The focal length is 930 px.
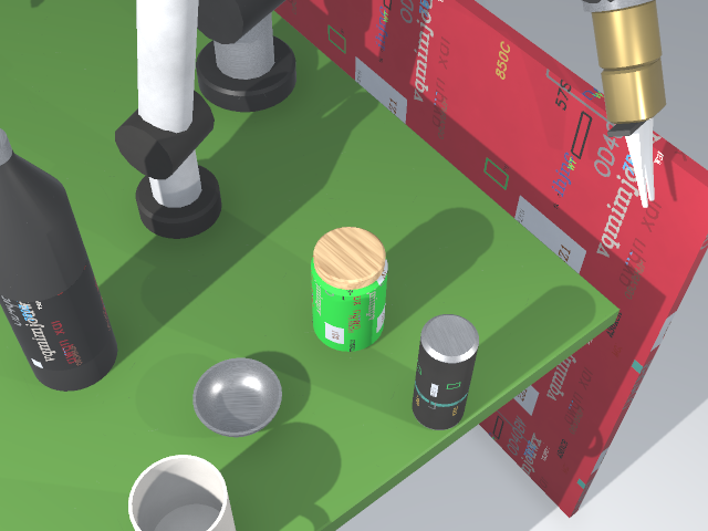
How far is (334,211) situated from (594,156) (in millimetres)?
317

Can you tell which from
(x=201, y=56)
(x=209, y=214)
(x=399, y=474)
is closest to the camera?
(x=399, y=474)

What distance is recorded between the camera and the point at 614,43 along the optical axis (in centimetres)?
90.7

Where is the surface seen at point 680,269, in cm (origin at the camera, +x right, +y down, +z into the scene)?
(38.2, 0.5, 108.5)

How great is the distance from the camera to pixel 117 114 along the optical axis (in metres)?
1.21

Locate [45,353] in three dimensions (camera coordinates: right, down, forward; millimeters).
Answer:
(-294, 84, 899)

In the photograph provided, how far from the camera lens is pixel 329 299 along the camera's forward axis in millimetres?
918

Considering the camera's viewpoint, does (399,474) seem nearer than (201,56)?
Yes

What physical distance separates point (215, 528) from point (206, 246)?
0.39m

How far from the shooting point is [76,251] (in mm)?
834

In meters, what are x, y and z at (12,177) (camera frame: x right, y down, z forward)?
(-0.273, -0.070, 0.754)

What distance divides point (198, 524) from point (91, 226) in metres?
0.40

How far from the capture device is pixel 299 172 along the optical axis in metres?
1.15

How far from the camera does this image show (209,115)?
100.9 cm

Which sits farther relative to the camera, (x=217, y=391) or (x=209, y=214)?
(x=209, y=214)

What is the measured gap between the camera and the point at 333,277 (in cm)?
89.4

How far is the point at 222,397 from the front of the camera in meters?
0.95

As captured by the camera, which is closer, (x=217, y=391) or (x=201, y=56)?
(x=217, y=391)

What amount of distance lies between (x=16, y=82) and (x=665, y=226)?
845 millimetres

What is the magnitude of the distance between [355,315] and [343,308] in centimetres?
1.8

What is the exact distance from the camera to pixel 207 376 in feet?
3.08

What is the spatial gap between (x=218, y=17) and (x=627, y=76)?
484 mm

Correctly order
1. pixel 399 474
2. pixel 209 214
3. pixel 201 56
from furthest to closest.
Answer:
pixel 201 56 → pixel 209 214 → pixel 399 474
